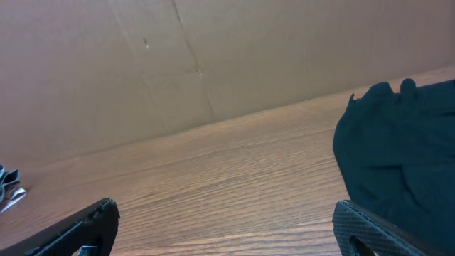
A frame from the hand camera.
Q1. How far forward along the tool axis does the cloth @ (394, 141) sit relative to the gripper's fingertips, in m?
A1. 0.250 meters from the fingertips.

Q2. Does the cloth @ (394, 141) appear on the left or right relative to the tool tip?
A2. I'd say right.

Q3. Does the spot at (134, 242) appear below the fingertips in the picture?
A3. Yes.

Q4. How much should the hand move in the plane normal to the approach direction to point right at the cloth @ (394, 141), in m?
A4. You'd move 0.265 meters to the right and 0.099 meters down.

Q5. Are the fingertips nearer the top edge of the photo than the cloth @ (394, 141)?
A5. No.

